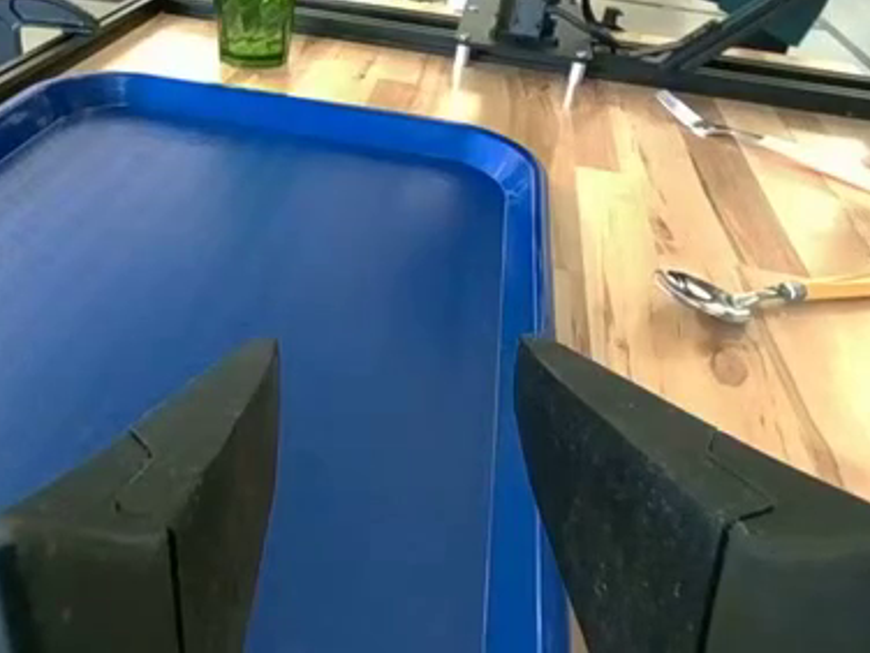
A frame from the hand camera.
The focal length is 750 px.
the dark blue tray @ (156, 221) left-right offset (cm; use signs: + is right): -12
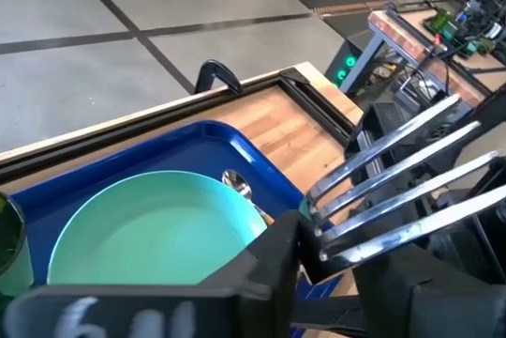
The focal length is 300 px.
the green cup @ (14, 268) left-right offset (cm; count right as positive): -21
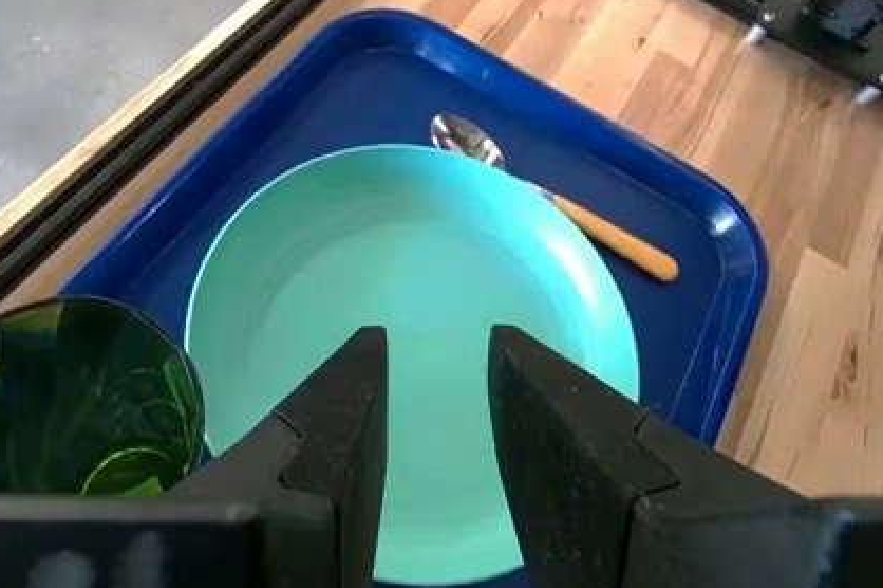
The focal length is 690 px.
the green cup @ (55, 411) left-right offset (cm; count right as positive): -14
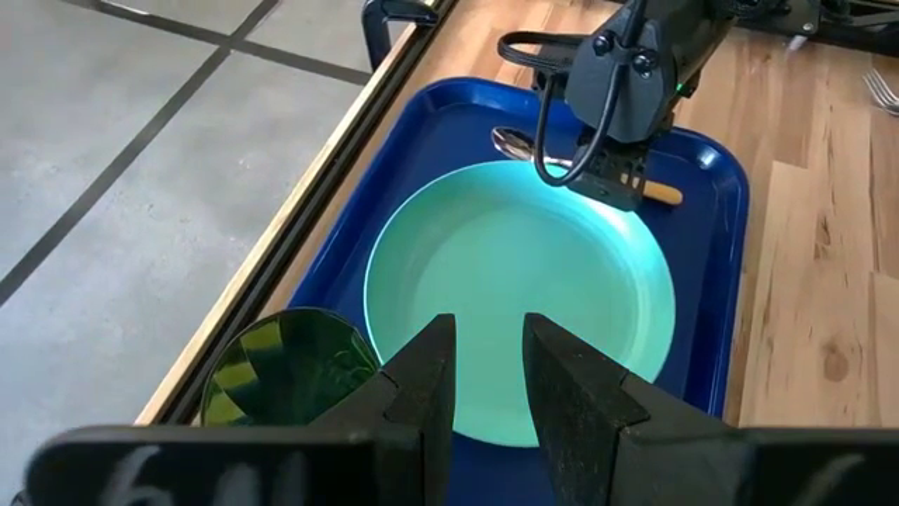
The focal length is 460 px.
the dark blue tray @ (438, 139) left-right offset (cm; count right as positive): -3
